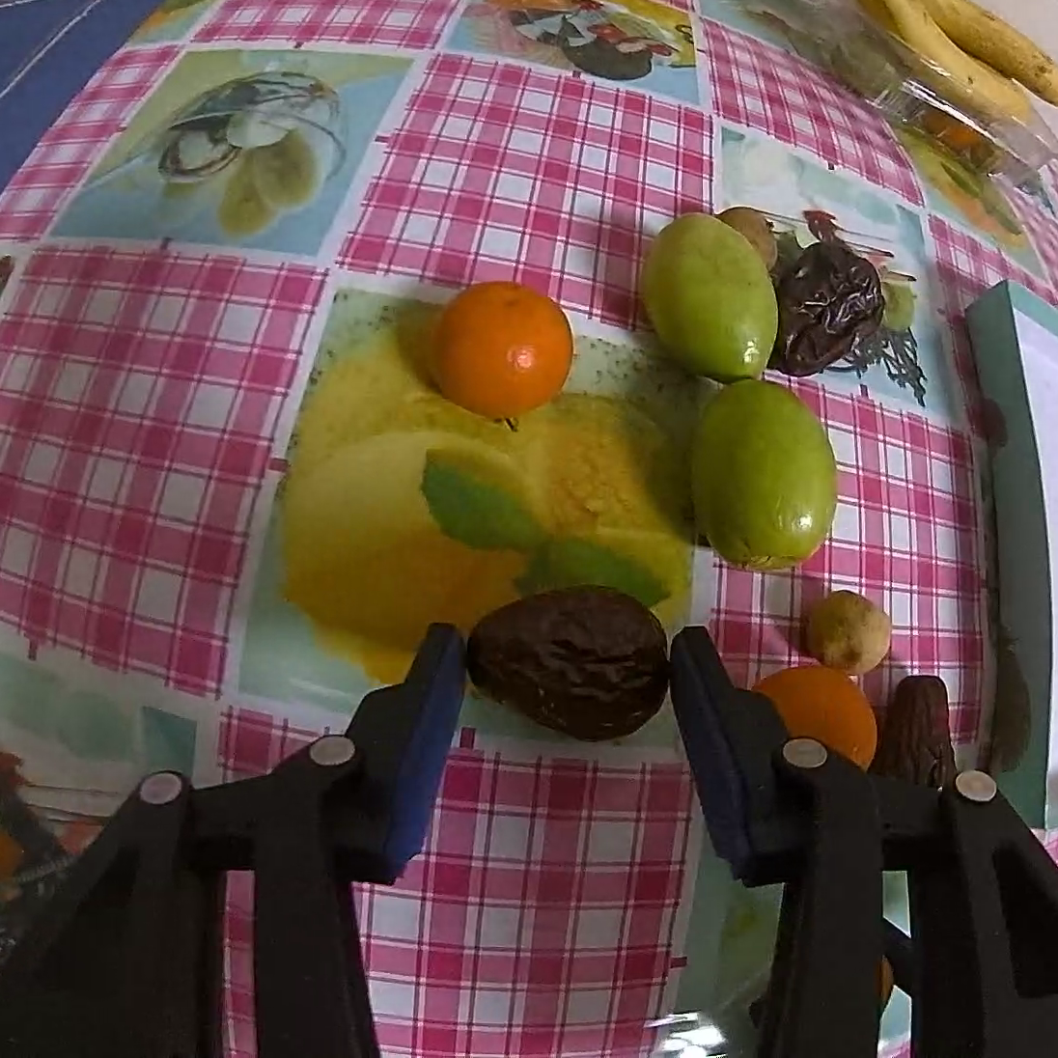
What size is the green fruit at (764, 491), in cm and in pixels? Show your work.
Real size ≈ 4.5 cm
Endpoints: (764, 382), (764, 569)
Size in pixels = 569 − 382 = 187 px
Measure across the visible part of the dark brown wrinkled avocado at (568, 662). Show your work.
Real size ≈ 2.9 cm
Endpoints: (568, 589), (568, 734)
Size in pixels = 734 − 589 = 145 px
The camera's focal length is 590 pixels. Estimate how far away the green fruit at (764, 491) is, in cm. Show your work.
Distance = focal length × real size ÷ size in pixels = 590 × 4.5 ÷ 187 = 14.2 cm
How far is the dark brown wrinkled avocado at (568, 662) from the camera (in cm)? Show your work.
Distance = focal length × real size ÷ size in pixels = 590 × 2.9 ÷ 145 = 11.8 cm
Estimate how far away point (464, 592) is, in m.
0.136
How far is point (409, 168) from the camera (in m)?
0.170
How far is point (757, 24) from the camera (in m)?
0.265
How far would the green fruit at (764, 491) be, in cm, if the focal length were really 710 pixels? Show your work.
Distance = focal length × real size ÷ size in pixels = 710 × 4.5 ÷ 187 = 17.1 cm
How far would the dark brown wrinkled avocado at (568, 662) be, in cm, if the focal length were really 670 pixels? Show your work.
Distance = focal length × real size ÷ size in pixels = 670 × 2.9 ÷ 145 = 13.4 cm
